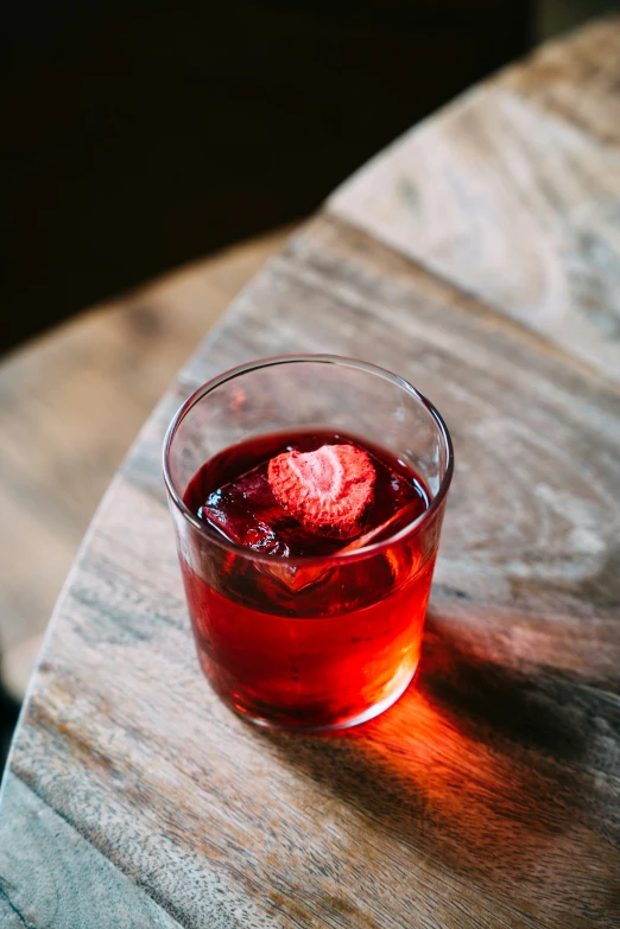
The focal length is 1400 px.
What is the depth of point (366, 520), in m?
0.421
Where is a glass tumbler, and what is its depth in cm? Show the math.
Pixel: (314, 600)
Opposite edges: (307, 355), (310, 729)
Size in pixels = √((310 - 307)² + (729 - 355)²) = 374 px
True size ≈ 11.3 cm
Distance = focal length × true size / size in pixels = 1400 × 11.3 / 374 = 42.3 cm
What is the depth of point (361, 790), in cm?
42.7
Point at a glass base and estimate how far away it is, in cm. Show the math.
Pixel: (328, 727)
Opposite edges: (242, 718), (404, 692)
Size in pixels = √((404 - 242)² + (718 - 692)²) = 164 px
True size ≈ 5.2 cm
Distance = focal length × true size / size in pixels = 1400 × 5.2 / 164 = 44.4 cm
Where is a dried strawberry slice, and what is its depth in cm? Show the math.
Pixel: (324, 488)
Opposite edges: (269, 470), (371, 502)
Size in pixels = √((371 - 269)² + (502 - 470)²) = 107 px
True size ≈ 3.2 cm
Distance = focal length × true size / size in pixels = 1400 × 3.2 / 107 = 41.9 cm
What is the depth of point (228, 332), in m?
0.560
